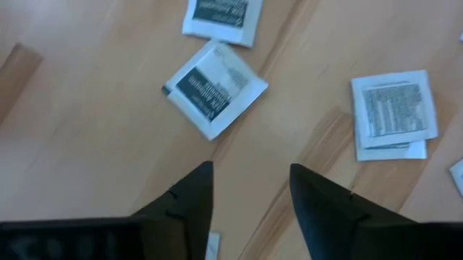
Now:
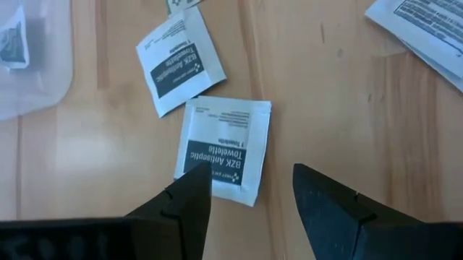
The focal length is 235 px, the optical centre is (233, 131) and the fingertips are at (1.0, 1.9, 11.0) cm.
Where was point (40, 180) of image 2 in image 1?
out of view
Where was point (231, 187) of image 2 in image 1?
[203, 119]
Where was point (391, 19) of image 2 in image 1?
[358, 93]
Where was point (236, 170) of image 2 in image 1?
[214, 111]
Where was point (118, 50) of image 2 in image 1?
out of view
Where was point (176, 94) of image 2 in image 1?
[208, 28]
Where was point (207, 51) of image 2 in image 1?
[251, 18]
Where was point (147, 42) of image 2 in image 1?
out of view
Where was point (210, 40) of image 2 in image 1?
[260, 12]
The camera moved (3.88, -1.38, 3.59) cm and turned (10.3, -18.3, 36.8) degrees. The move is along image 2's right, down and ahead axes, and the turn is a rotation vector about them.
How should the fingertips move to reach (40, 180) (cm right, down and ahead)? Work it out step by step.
Same point in image 1: out of view, so can't triangulate
Depth by eye: about 18.8 cm
Right of the camera: about -15.7 cm
Down from the camera: about 3.9 cm
Offset = (right, down, depth) - fingertips = (-15.7, 3.9, 18.8) - (1.0, 1.9, 11.0) = (-16.7, 2.0, 7.8) cm
Between the fingers? no
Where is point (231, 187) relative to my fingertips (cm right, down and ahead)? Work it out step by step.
Same point in image 1: (203, 119)
Lens distortion: small
Without the rotation = (203, 119) rotated by (-10.3, 18.3, -36.8) degrees = (286, 156)
Disparity in x = 286 - 231 = 55 px
Pixels from centre = 286 - 233 = 53 px
Depth = (focal length * move right - pixels from centre * move ahead) / disparity = (235 * 3.88 - 53 * 3.59) / 55 = (911.8 - 190.27) / 55 = 721.53 / 55 = 13.1 cm
Right of the camera = (x - centre x) * depth / focal length = (231 - 233) * 13.1 / 235 = -0.1 cm
Down from the camera = (y - centre y) * depth / focal length = (187 - 131) * 13.1 / 235 = 3.1 cm
Offset = (right, down, depth) - fingertips = (-0.1, 3.1, 13.1) - (1.0, 1.9, 11.0) = (-1.1, 1.2, 2.1) cm
Between the fingers? no
